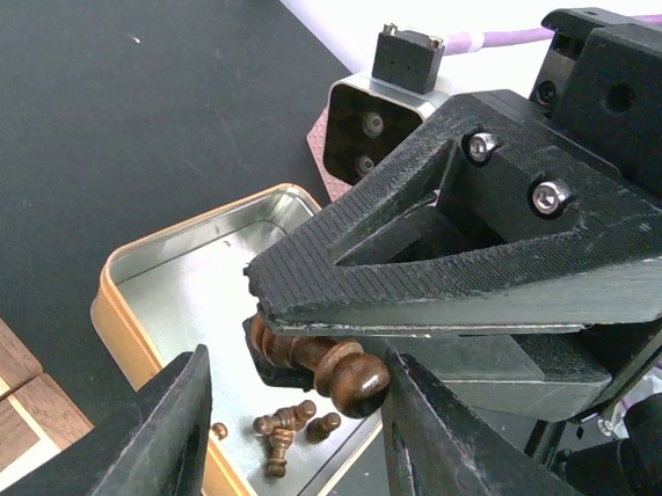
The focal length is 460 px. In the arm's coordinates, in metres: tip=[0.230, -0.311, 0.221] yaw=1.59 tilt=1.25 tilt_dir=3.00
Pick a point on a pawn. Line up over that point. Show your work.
Pawn: at (320, 427)
Spot straight below the gripper: (297, 378)
Gap right in the image ≈ 0.112 m
Gap up in the image ≈ 0.070 m (as if seen from straight overhead; perspective puts the point's pixel below the landing spot)
Image right, in the arm's axes = (cos(yaw), sin(yaw)) = (cos(1.59), sin(1.59)) = (-0.019, 1.000)
Image up, in the arm's axes = (-sin(yaw), cos(yaw)) = (-1.000, -0.019)
Move = gap right × image right + gap up × image up = 0.112 × (-0.019, 1.000) + 0.070 × (-1.000, -0.019) = (-0.072, 0.111) m
New position = tip + move = (0.230, -0.311) + (-0.072, 0.111) = (0.158, -0.200) m
Length of the move = √((-0.072)² + 0.111²) = 0.132 m
Lined up before the move (within 0.02 m)? 0.132 ≥ 0.02, so no
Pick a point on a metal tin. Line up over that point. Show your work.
Metal tin: at (173, 293)
Spot straight below the gripper: (297, 378)
Gap right in the image ≈ 0.000 m
Gap up in the image ≈ 0.149 m
Image right, in the arm's axes = (cos(yaw), sin(yaw)) = (cos(1.59), sin(1.59)) = (-0.019, 1.000)
Image up, in the arm's axes = (-sin(yaw), cos(yaw)) = (-1.000, -0.019)
Move = gap right × image right + gap up × image up = 0.000 × (-0.019, 1.000) + 0.149 × (-1.000, -0.019) = (-0.149, -0.003) m
New position = tip + move = (0.230, -0.311) + (-0.149, -0.003) = (0.081, -0.314) m
Length of the move = √((-0.149)² + (-0.003)²) = 0.149 m
Lined up before the move (within 0.02 m)? 0.149 ≥ 0.02, so no
